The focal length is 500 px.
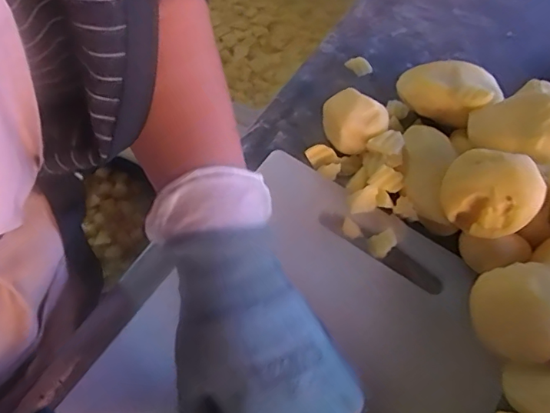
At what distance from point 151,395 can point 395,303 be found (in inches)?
8.05

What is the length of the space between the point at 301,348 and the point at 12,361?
223 millimetres

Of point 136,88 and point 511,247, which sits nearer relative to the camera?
point 136,88

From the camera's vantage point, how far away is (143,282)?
15.36 inches

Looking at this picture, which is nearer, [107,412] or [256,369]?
[256,369]

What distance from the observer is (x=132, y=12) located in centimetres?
18.7

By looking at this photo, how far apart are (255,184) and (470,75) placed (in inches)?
12.02

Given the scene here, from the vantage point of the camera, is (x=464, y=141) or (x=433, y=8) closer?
(x=464, y=141)

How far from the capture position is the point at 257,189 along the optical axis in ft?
0.911

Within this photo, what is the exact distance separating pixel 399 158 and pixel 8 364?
0.352 metres

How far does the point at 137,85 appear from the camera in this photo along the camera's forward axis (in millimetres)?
206

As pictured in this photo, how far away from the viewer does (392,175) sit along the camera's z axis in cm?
44.0

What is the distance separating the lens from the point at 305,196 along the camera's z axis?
452 mm

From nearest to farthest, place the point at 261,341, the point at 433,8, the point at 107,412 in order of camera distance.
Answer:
the point at 261,341
the point at 107,412
the point at 433,8

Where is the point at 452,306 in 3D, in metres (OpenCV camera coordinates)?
(0.141, 0.080, 0.410)

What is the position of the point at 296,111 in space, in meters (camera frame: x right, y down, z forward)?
(0.021, -0.096, 0.508)

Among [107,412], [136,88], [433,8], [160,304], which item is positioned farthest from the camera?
[433,8]

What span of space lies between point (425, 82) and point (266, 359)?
0.342 m

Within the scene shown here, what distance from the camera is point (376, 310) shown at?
16.22 inches

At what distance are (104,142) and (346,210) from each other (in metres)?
0.272

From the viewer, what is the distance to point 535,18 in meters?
0.612

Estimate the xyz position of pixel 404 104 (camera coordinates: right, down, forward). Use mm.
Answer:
(127, -101, 507)

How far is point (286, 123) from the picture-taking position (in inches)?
19.61
